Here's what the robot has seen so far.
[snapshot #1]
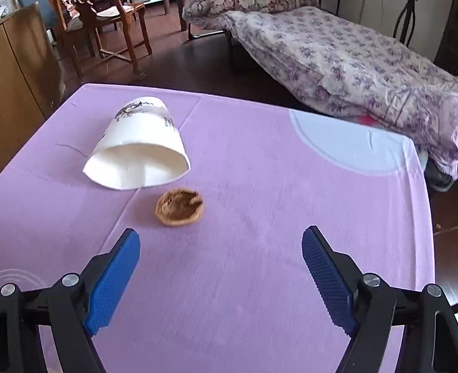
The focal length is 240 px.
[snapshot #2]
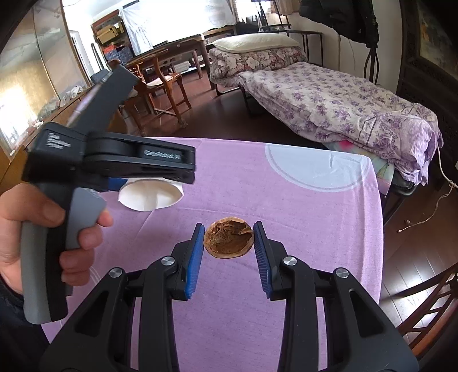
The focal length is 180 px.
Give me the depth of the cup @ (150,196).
Around 21 cm.
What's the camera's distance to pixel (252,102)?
About 137 cm.
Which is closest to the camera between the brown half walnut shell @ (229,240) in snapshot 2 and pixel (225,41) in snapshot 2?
The brown half walnut shell @ (229,240) in snapshot 2 is nearer the lens.
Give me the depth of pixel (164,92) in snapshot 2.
Roughly 237 cm.
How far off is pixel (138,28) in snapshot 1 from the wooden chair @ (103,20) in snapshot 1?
Approximately 127 cm.
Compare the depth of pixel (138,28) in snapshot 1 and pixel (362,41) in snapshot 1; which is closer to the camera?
That's pixel (362,41) in snapshot 1.
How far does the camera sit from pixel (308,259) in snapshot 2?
The depth is 13 cm.
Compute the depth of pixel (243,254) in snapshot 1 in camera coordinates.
Maybe 16 cm.
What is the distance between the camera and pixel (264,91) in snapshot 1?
About 112 cm.
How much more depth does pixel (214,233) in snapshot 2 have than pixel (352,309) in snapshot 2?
Something like 8 cm.
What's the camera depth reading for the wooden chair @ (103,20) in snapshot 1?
92 cm, roughly.
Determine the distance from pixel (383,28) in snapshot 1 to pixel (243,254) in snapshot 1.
Approximately 161 cm.
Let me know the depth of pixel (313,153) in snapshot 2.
I'd say 21 cm.
